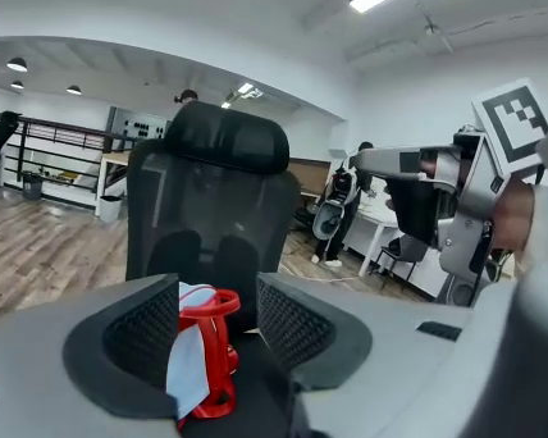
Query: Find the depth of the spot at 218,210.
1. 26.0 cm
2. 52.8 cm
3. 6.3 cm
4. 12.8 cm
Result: 2
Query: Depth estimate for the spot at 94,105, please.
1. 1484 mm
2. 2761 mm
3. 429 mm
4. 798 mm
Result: 2
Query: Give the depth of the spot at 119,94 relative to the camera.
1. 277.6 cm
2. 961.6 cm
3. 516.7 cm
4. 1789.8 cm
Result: 1
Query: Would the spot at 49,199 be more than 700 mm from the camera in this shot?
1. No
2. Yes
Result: 2
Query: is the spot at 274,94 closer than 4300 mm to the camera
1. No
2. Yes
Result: 2
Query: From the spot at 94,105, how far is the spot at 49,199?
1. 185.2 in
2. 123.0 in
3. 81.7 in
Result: 2
